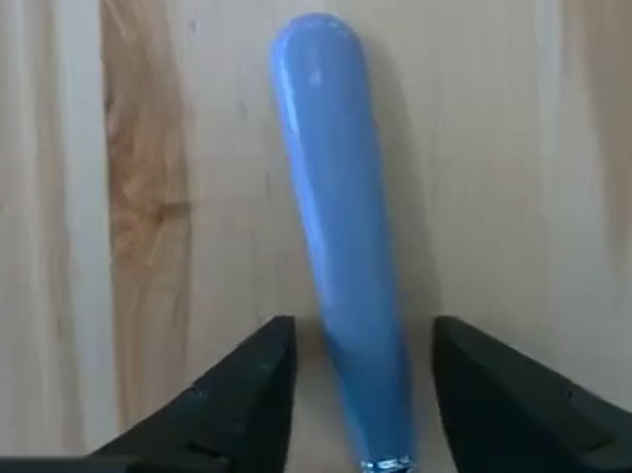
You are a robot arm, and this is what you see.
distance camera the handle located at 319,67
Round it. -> The handle located at 319,67 lies at roughly 0.09 m from the camera.
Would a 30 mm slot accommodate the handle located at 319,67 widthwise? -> Yes
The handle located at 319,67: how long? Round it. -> The true length of the handle located at 319,67, not its pixel size, is 0.07 m.
